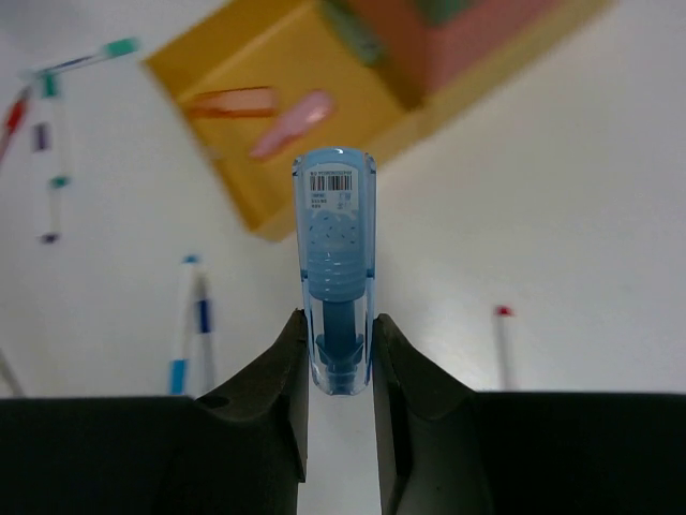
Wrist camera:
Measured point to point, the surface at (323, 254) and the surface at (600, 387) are 29.9 cm apart.
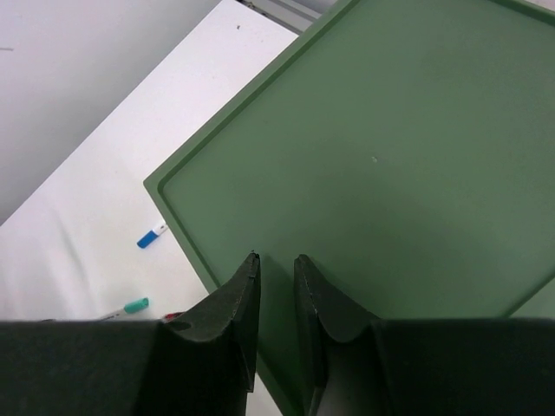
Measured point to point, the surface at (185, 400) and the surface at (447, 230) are 12.1 cm apart.
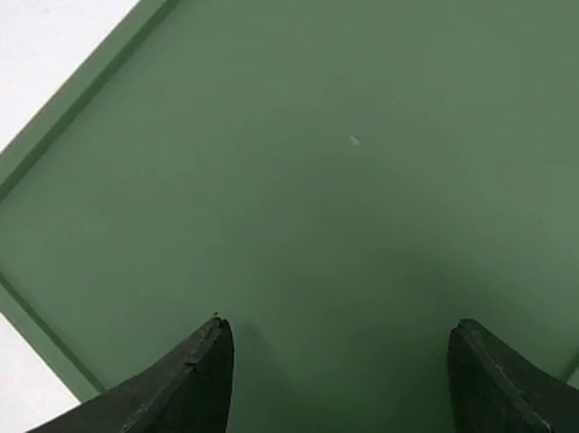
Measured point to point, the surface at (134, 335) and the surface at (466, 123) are 10.5 cm apart.
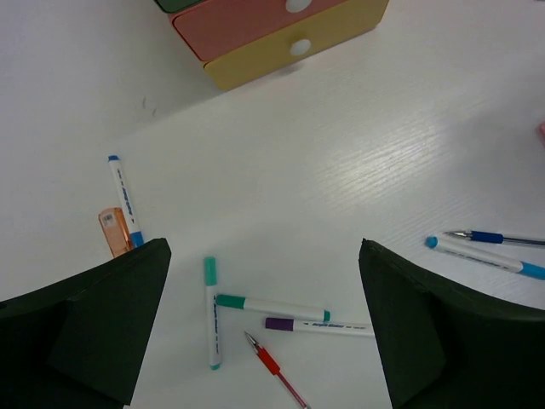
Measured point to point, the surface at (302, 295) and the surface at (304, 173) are 13.2 cm apart.
